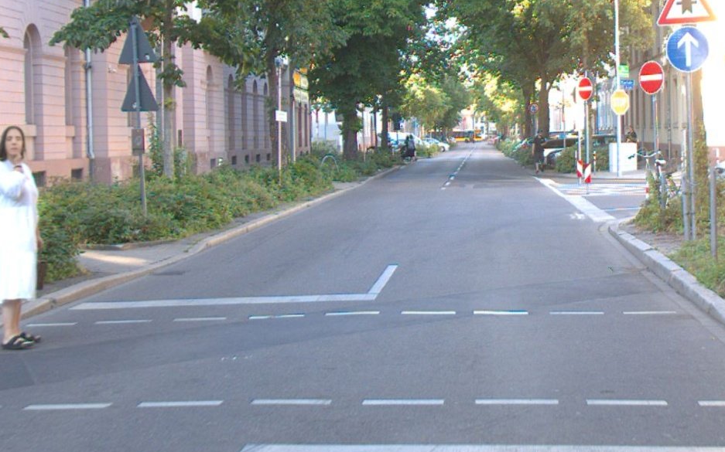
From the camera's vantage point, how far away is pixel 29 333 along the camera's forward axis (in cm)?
1087

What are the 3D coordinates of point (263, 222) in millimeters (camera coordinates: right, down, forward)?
(-1968, -87, 25514)

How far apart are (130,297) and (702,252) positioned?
262 inches

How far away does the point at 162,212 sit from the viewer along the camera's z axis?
2122cm

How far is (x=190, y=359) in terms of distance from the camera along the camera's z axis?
9558 mm

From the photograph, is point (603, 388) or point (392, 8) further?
point (392, 8)

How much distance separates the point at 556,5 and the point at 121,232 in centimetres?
3051

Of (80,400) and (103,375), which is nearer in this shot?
(80,400)

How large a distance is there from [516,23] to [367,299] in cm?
4708

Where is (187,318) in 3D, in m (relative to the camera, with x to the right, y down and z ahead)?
(-1.61, 0.81, 11.95)

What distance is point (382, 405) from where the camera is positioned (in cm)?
752

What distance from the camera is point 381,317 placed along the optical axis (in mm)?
11279

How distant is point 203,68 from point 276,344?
40.4m

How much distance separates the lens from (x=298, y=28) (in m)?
33.6

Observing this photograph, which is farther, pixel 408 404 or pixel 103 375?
pixel 103 375

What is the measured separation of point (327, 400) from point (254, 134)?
55638mm

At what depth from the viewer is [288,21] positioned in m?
34.2

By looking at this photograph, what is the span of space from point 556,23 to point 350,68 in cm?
986

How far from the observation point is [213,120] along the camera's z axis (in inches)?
2026

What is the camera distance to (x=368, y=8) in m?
49.2

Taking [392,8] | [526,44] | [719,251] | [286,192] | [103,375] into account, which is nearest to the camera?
[103,375]

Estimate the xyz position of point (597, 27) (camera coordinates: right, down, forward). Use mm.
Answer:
(9699, -7847, 50752)

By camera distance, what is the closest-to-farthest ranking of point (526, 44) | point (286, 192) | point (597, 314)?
point (597, 314), point (286, 192), point (526, 44)
